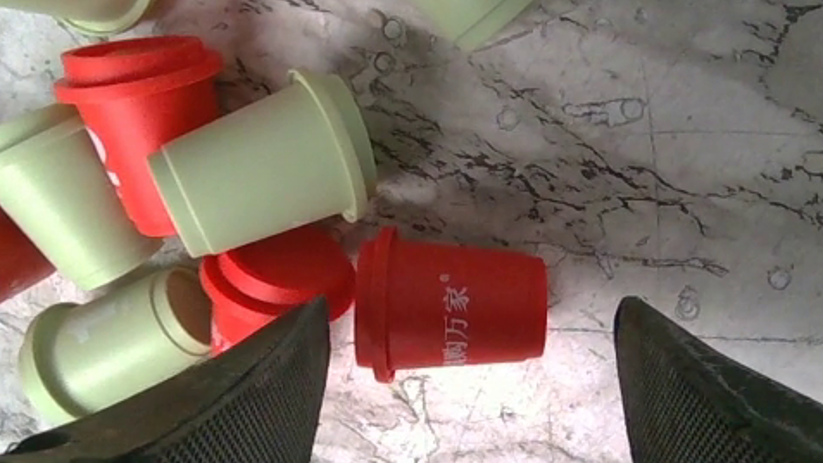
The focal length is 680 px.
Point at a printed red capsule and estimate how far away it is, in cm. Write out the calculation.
Location: (454, 304)
Opposite edges: (354, 304), (547, 304)
Apparent span = 547 − 354 = 193 px
Physical span ≈ 4.2 cm
Depth = focal length × physical span ÷ apparent span = 680 × 4.2 ÷ 193 = 14.8 cm
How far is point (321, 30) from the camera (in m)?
0.165
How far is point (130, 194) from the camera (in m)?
0.157
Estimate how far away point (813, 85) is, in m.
0.149
